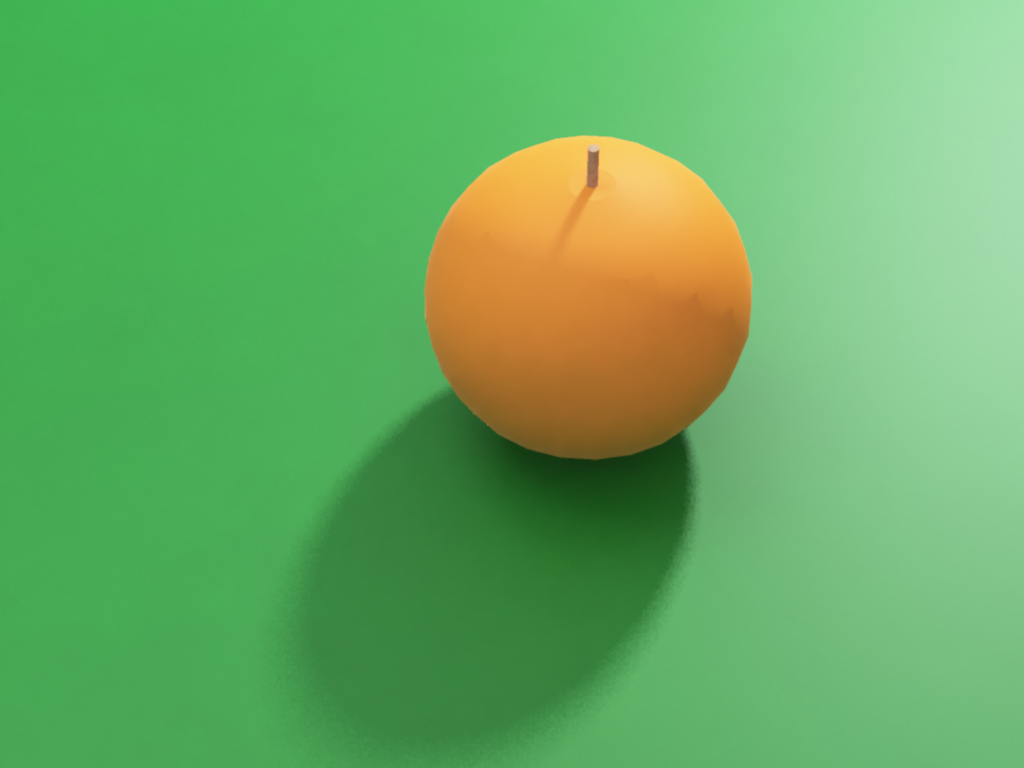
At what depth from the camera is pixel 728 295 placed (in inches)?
24.94

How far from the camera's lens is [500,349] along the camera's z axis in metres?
0.626

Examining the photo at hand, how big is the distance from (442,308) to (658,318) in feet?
0.161

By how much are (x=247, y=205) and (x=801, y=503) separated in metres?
0.163

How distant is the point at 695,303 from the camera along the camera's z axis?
62.6cm

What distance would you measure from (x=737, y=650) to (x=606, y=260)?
88 millimetres

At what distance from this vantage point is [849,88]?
76.0 cm

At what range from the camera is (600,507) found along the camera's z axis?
2.151ft

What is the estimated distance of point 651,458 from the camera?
26.23 inches

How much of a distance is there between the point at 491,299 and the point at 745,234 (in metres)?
0.114

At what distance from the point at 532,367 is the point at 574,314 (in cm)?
1.5

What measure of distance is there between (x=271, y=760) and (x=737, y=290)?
0.142 metres

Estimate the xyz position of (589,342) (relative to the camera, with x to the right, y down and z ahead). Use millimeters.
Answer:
(16, -9, 620)

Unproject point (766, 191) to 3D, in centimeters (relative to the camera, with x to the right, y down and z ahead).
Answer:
(6.3, -4.8, 73.1)

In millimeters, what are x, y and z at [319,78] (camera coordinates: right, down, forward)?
(-50, -79, 761)

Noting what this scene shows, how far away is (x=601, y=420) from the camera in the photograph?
0.630 m

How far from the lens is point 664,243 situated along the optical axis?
62.5cm

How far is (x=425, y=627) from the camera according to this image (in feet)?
2.069
